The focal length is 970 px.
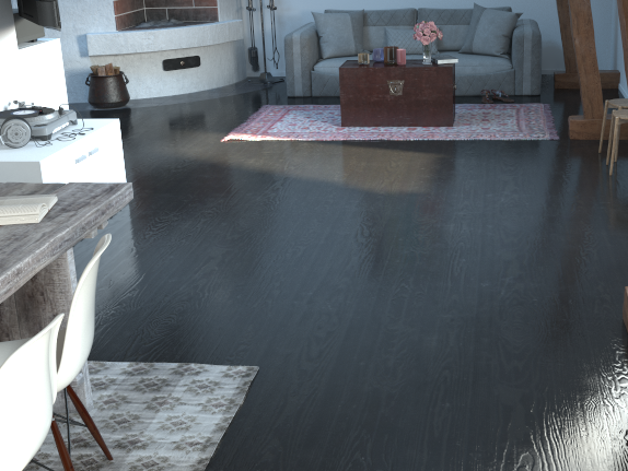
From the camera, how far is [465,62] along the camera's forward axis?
9.03 metres

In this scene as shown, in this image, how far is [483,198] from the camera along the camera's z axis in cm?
580

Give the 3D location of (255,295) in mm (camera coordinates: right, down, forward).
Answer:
(-265, 275, 4492)

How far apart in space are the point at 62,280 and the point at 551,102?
20.4ft

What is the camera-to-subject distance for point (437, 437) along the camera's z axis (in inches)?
125

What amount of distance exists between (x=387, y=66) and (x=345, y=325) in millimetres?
4114

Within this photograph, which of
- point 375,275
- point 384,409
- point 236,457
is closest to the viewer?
point 236,457

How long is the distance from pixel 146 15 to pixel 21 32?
405 centimetres

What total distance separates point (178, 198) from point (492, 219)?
1987mm

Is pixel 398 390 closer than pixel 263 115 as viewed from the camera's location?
Yes

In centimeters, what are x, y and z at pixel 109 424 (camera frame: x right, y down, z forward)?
(-69, 65, 341)

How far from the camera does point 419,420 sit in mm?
3306

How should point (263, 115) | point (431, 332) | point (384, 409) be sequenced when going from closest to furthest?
point (384, 409), point (431, 332), point (263, 115)

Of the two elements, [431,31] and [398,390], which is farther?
[431,31]

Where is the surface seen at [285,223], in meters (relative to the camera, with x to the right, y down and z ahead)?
(-0.16, -0.07, 5.52)

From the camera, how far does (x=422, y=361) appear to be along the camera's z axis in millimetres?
3736

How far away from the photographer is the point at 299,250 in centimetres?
506

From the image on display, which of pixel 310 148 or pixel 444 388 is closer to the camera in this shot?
pixel 444 388

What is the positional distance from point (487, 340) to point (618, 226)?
1665 millimetres

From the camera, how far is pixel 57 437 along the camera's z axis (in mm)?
2794

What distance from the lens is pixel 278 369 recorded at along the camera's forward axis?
3.74m

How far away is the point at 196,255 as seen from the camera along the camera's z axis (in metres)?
5.08

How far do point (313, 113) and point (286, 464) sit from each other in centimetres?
578
